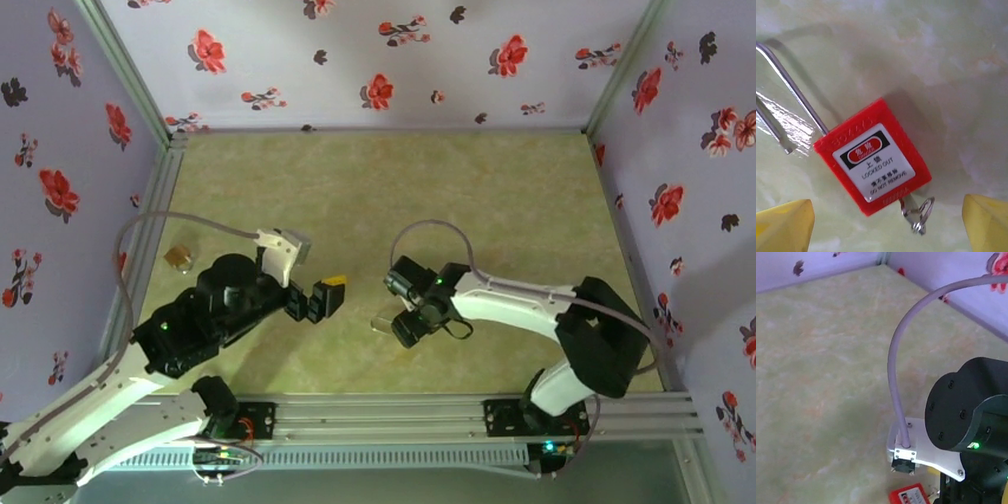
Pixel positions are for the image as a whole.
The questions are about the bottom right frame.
<question>how far is the red padlock located at [908, 502] in front of gripper along the direction its pointing
Use inches. No need to be exact.</question>
<answer>~7 inches</answer>
<question>With depth held fixed, what translation aligns the gripper with the red padlock located at [908, 502] in inches? No need to be exact.</question>
<answer>right 2 inches, then down 9 inches</answer>
